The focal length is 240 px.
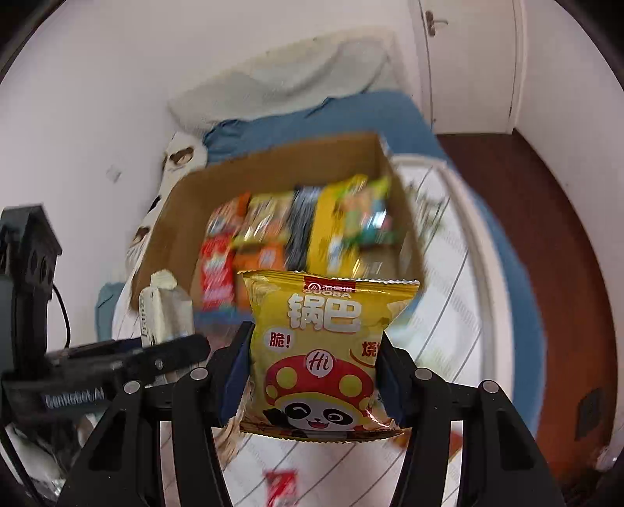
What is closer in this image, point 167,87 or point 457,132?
point 167,87

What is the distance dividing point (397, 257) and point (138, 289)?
1.037ft

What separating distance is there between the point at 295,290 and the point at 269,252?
0.724 feet

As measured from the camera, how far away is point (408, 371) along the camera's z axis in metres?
0.08

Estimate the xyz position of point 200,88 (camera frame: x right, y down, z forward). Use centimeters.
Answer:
(-71.0, -111.8, 112.3)

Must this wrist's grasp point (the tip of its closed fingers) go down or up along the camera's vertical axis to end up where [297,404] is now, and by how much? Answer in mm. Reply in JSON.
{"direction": "down", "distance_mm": 23}

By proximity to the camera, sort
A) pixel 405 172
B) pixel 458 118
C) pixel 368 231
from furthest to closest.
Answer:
pixel 458 118 → pixel 405 172 → pixel 368 231

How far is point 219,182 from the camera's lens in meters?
0.36

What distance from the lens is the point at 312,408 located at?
89mm

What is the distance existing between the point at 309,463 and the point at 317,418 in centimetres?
21.6

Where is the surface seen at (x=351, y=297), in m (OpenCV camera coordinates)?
(0.016, 0.014, 0.095)

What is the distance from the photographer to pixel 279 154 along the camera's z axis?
1.062 feet

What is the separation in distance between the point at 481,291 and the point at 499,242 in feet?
0.27

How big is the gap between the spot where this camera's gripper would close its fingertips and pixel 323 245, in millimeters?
170

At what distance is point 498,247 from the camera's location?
25.2cm

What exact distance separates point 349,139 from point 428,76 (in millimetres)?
1491

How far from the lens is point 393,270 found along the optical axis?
0.831 feet

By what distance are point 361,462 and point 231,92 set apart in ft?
5.63

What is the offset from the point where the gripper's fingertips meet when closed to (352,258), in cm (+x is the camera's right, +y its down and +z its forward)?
(4.6, -4.2, 14.4)

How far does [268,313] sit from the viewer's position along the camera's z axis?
9.7cm

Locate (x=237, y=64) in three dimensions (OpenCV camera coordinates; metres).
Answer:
(-0.437, -1.182, 1.020)

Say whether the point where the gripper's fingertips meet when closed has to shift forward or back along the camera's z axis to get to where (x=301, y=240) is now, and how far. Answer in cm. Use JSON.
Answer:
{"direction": "forward", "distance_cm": 17.9}

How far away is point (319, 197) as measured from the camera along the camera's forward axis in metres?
0.34

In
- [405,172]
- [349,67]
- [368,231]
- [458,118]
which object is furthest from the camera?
[458,118]

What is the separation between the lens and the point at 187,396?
0.06m

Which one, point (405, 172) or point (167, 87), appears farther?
point (167, 87)

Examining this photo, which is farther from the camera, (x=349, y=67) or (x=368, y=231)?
(x=349, y=67)
